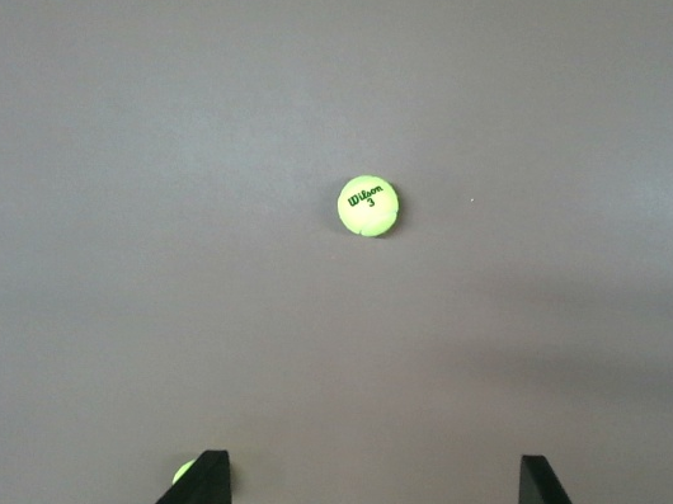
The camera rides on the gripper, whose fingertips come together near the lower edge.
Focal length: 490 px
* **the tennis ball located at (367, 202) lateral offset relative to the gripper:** 0.03 m left.
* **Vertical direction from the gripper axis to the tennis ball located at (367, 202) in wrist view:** Up.
